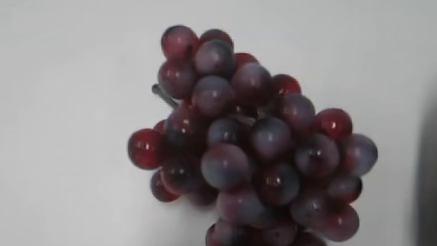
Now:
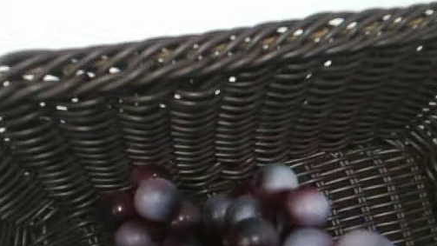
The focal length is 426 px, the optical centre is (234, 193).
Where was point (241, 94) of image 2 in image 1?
out of view
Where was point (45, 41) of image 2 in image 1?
out of view
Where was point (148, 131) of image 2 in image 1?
out of view
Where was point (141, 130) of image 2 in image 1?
out of view
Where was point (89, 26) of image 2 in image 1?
out of view
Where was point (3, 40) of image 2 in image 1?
out of view
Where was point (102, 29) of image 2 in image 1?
out of view
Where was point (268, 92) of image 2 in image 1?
out of view
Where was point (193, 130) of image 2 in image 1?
out of view
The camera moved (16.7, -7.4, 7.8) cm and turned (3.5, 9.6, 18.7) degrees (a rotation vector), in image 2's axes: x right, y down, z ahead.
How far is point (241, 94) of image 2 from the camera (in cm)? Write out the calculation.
In image 1: out of view, so can't triangulate
Depth ≈ 18.7 cm
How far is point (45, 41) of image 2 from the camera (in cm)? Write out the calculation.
In image 1: out of view, so can't triangulate
Depth ≈ 25.9 cm
